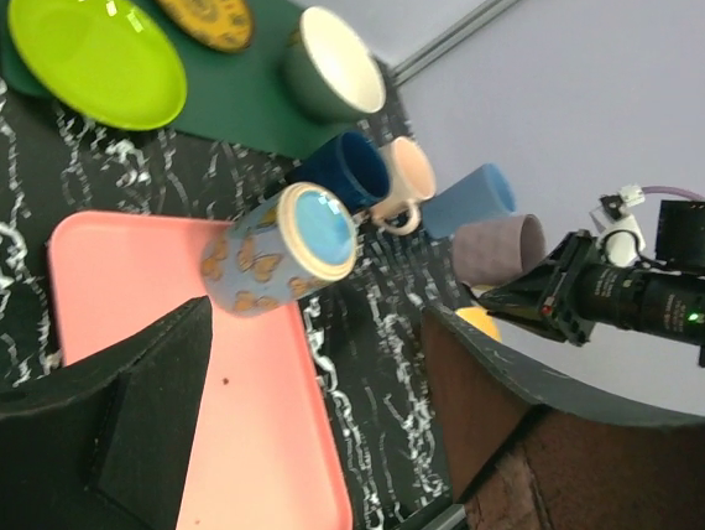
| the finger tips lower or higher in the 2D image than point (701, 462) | higher |
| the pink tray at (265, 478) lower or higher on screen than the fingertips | lower |
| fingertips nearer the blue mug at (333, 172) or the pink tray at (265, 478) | the pink tray |
